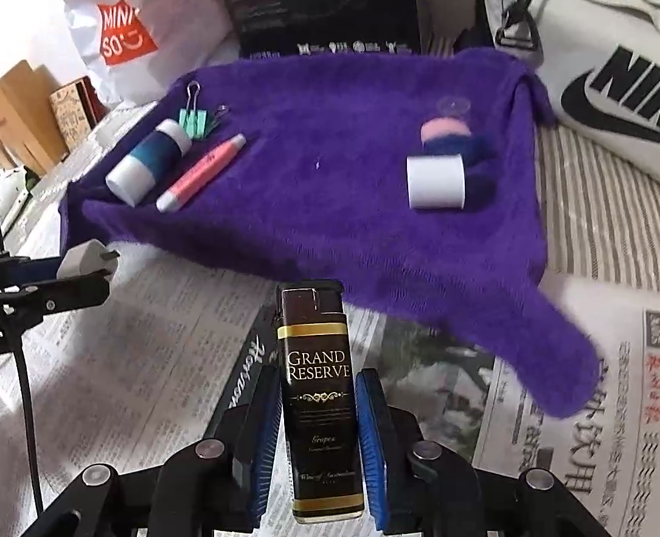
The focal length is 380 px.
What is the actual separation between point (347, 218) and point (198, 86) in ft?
0.68

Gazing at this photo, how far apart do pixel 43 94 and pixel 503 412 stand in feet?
3.41

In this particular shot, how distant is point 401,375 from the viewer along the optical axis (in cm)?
16.4

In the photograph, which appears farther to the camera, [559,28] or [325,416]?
[559,28]

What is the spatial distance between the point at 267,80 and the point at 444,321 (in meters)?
0.28

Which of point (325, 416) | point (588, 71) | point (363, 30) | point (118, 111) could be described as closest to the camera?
point (325, 416)

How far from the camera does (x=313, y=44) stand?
35.4cm

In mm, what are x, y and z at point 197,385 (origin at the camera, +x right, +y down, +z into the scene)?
(-69, 61, 180)

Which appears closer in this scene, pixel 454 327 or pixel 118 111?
pixel 454 327

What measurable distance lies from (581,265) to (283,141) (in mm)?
227

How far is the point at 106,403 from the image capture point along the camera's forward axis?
0.595 ft

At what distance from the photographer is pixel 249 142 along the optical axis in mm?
291

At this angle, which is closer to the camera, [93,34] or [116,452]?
[116,452]

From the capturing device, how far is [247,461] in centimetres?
7.2

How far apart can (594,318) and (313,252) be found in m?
0.14

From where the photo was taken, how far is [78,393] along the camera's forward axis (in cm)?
18.9

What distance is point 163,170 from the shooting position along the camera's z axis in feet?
0.92

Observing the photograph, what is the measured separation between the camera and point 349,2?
30.0cm

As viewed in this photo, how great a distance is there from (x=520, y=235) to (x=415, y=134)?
0.13m

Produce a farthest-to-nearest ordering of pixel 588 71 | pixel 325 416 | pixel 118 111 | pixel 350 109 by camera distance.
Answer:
pixel 118 111
pixel 350 109
pixel 588 71
pixel 325 416

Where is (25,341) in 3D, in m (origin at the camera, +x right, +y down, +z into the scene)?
(-0.245, 0.057, 0.223)

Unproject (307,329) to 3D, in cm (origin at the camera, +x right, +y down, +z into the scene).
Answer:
(-0.7, 1.9, 11.8)

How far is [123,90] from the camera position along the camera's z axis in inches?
15.42
